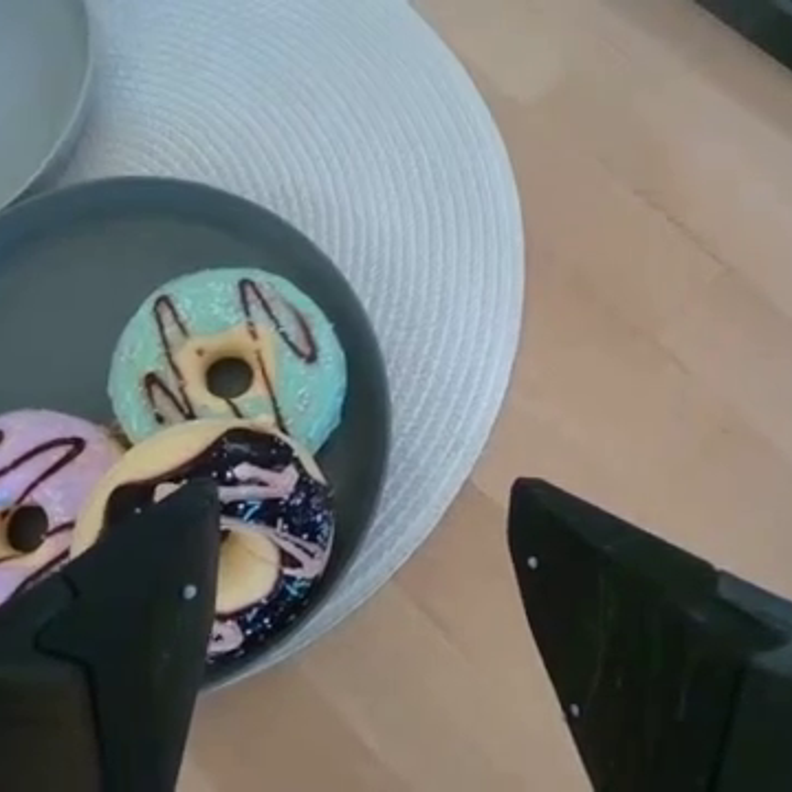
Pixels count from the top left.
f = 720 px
Question: To slip past the pink donut @ (18, 465) without contact, should the gripper travel along the left or right part of the frame?
Answer: Right

Question: Measuring each object's horizontal distance from the right edge of the image, which is closer, the pale green donut @ (218, 315) or the pink donut @ (18, 465)?
Answer: The pale green donut

Question: With y growing downward, would a filter keeping objects whose y is greater than the y of the pink donut @ (18, 465) keep the pale green donut @ (218, 315)?
Answer: No

